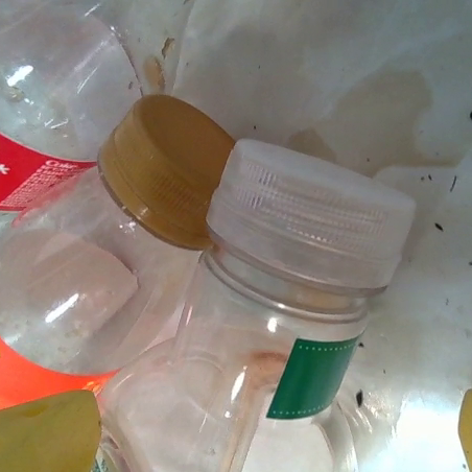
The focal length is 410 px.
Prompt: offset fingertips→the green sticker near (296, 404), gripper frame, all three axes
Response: 0.4 cm right, 0.2 cm up and 0.0 cm back in the gripper frame.

